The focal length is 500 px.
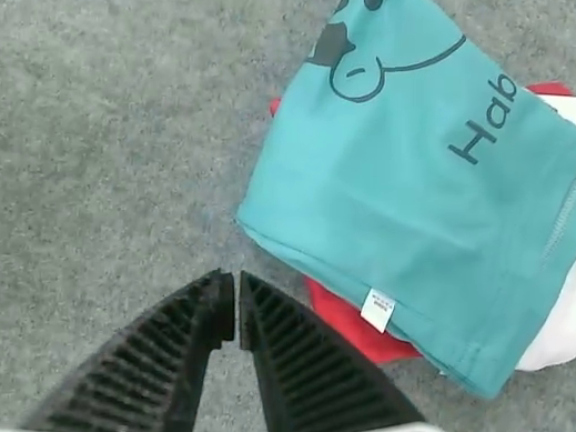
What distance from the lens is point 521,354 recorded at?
25.5 centimetres

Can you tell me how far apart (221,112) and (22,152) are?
11.0cm

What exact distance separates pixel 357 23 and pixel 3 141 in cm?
19.4

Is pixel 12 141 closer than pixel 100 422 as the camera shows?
No

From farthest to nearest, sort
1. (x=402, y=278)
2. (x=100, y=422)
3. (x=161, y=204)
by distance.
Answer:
(x=161, y=204) → (x=402, y=278) → (x=100, y=422)

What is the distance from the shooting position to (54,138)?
10.62 inches

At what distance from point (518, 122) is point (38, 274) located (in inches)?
10.14

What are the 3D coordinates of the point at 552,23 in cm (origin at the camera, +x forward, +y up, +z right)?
(33.8, 12.5, 17.1)

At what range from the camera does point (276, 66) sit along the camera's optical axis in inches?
11.71

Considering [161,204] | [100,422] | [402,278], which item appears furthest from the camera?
[161,204]

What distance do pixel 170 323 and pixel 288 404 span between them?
3.3 centimetres

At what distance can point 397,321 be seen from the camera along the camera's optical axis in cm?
24.4

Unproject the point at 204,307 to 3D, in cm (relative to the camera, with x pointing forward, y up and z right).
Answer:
(11.5, -2.1, -1.9)

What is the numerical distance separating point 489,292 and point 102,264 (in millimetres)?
201

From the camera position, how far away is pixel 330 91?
0.251 metres

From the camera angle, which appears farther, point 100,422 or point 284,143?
point 284,143

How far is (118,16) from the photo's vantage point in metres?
0.280

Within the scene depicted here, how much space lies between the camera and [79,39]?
27.5 centimetres

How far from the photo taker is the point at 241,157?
290 mm

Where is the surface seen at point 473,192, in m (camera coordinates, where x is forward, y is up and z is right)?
(0.249, 0.011, 0.089)

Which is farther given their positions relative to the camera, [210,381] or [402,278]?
[210,381]

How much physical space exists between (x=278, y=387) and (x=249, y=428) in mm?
212

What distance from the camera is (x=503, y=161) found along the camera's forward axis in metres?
0.251
